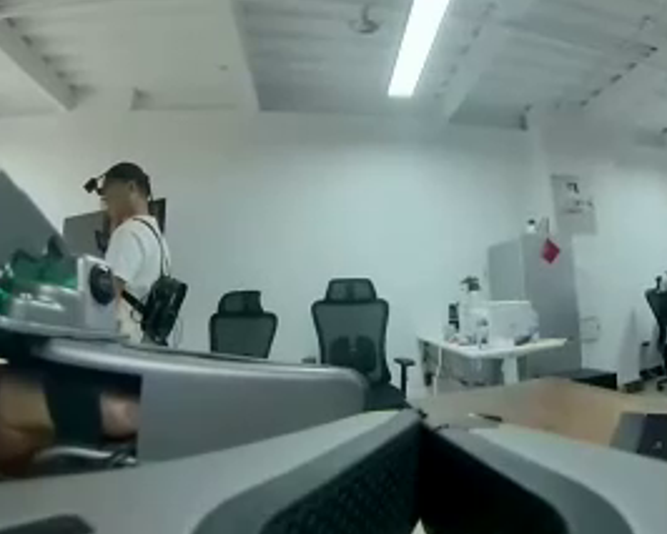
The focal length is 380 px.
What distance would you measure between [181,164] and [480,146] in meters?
2.62

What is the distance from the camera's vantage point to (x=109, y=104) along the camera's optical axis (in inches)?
123.09

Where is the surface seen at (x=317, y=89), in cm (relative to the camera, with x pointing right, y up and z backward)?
(-18.4, 152.7, -307.7)

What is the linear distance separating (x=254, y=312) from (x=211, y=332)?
344 millimetres

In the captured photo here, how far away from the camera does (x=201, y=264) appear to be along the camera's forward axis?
9.838 feet

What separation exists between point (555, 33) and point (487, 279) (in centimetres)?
198.7

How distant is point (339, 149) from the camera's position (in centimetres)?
310.7

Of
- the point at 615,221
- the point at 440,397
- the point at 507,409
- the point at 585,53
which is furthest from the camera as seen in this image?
the point at 615,221

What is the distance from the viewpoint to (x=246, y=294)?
2513 mm

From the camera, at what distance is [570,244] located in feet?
8.19

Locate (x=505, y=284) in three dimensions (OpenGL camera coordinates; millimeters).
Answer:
(1316, -156, -2712)

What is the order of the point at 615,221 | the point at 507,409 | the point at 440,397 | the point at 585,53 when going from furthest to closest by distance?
1. the point at 615,221
2. the point at 585,53
3. the point at 440,397
4. the point at 507,409

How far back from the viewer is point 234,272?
9.830 ft

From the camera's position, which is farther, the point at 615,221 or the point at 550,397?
the point at 615,221

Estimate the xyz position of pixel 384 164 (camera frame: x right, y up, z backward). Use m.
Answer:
(0.419, 0.872, -3.094)

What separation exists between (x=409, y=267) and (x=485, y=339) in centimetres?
112.2

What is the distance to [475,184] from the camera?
3.08 m

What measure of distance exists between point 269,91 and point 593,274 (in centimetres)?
331.4

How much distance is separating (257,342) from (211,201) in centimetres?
127.4

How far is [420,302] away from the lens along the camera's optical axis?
9.811 ft

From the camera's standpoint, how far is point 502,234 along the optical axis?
303.7 cm

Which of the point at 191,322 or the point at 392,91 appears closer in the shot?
the point at 392,91

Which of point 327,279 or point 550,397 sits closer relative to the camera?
point 550,397
